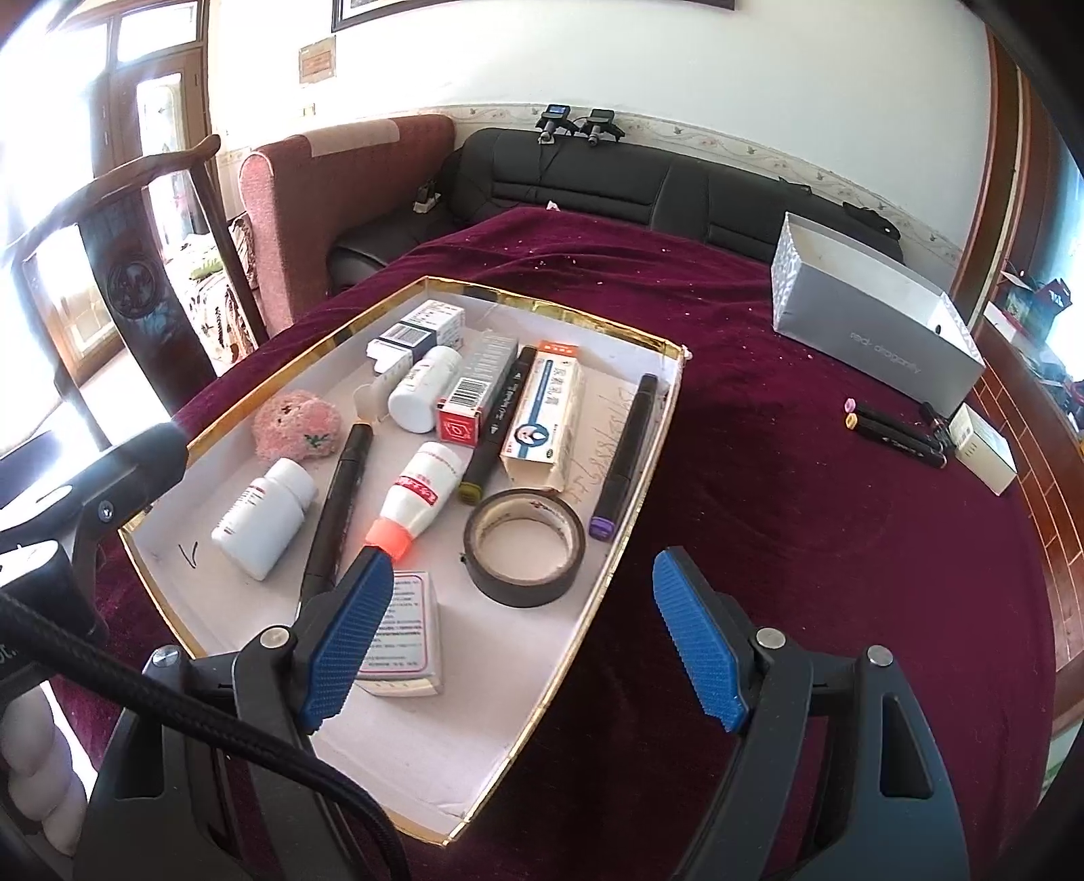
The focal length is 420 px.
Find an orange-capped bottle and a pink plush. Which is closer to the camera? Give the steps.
Orange-capped bottle: at (417, 499), depth ≈ 19.1 cm
Pink plush: at (295, 424), depth ≈ 21.7 cm
Compare the depths: 19.1 < 21.7
Closer: orange-capped bottle
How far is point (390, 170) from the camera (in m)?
1.20
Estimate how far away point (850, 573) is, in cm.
19.0
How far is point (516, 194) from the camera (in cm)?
130.9
